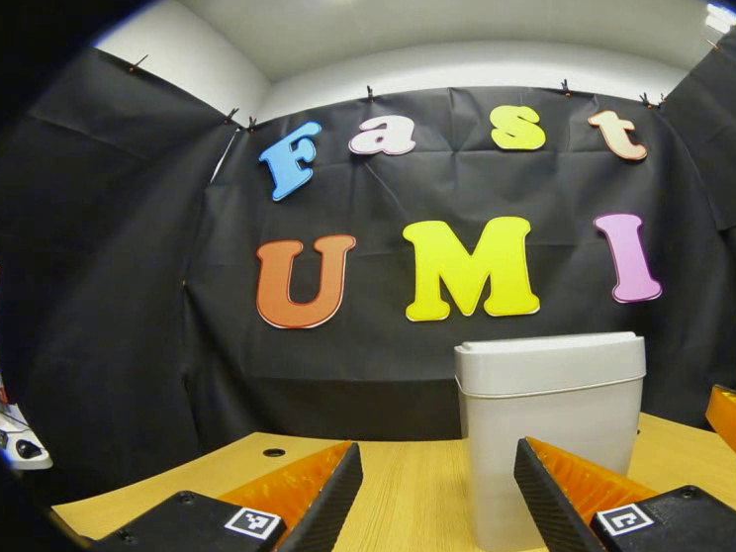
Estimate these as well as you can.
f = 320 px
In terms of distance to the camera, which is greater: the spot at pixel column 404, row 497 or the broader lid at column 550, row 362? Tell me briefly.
Farther: the spot at pixel column 404, row 497
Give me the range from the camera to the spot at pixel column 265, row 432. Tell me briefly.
Roughly 74.2 centimeters from the viewpoint.
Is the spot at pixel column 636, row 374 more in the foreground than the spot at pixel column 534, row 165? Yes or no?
yes
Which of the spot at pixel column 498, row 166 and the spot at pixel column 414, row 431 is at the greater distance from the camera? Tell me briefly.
That would be the spot at pixel column 498, row 166.
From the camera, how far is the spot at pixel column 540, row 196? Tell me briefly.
77.7 centimeters or so.
